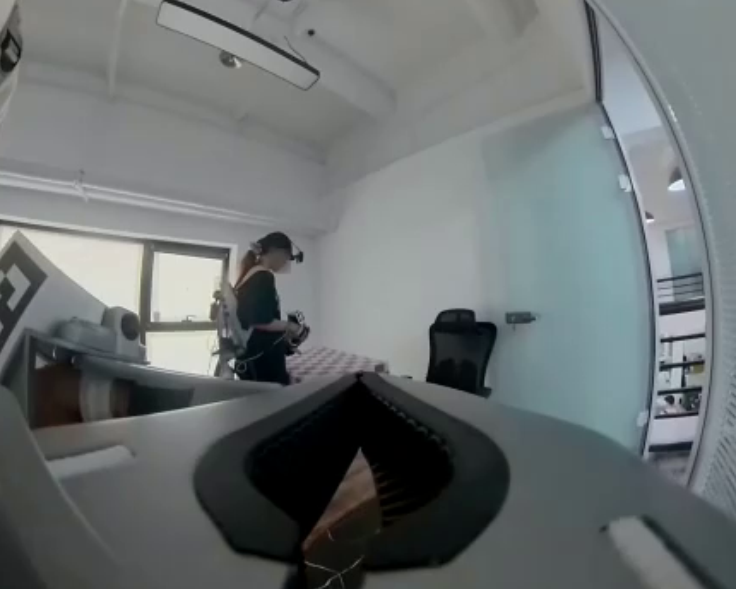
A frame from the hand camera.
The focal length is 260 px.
What's the z-distance of the spot at (488,298) from the camera?
A. 5.4 metres
B. 1.1 metres
C. 3.2 metres
D. 1.8 metres
-> D
camera distance: the spot at (552,331) less than the spot at (500,309)?
A. No
B. Yes
-> B
Distance from the spot at (500,309) to the spot at (151,346)?
A. 2.3 metres
B. 3.4 metres
-> B
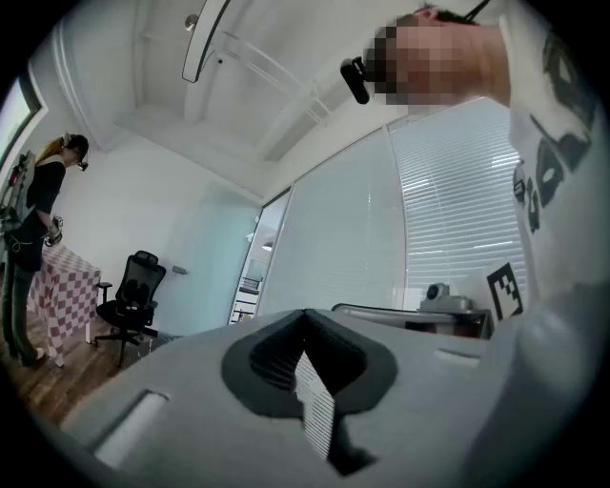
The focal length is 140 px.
What's the z-distance of the spot at (297,171) from the camera?
A. 0.6 metres
B. 1.7 metres
C. 1.0 metres
-> B
camera distance: the spot at (332,132) less than the spot at (316,121)?
A. No
B. Yes
-> B
Distance from the spot at (427,158) to the spot at (316,121)?
A. 0.2 metres
B. 0.4 metres
C. 0.9 metres
D. 1.9 metres
-> D
